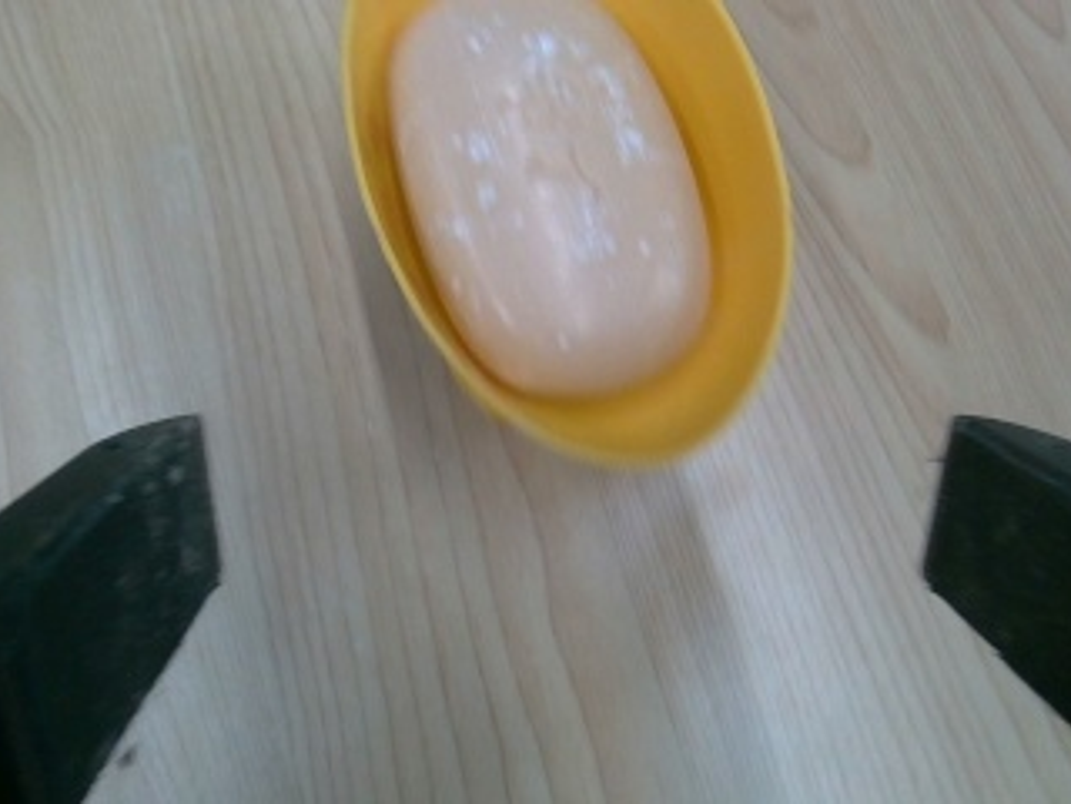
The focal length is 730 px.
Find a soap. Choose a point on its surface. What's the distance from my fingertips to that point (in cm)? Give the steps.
Where the fingertips would meet: at (568, 443), depth ≈ 11.2 cm
Soap: at (540, 145), depth ≈ 14.8 cm
Forward = object depth - fingertip depth = 14.8 - 11.2 = 3.6 cm
Right of the fingertips ≈ -0.3 cm
Down from the fingertips ≈ -5.8 cm
Total distance = sqrt(forward^2 + right^2 + down^2) = sqrt(3.6^2 + (-0.3)^2 + (-5.8)^2) = 6.8 cm
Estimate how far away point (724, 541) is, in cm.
17.1
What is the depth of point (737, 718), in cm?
16.3
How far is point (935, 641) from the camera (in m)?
0.16
